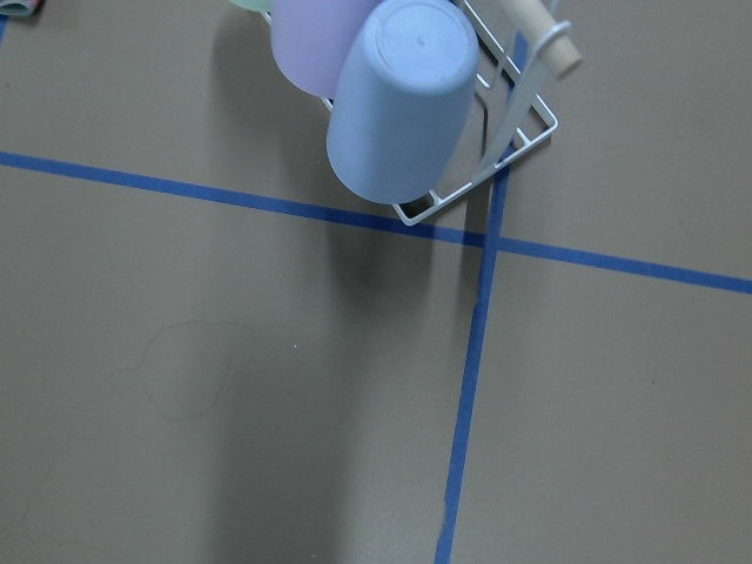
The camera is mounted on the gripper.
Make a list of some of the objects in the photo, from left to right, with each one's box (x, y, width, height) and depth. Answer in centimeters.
light blue plastic cup: [271, 0, 110, 99]; 30.5 cm
light blue plastic cup: [327, 0, 151, 203]; 24.8 cm

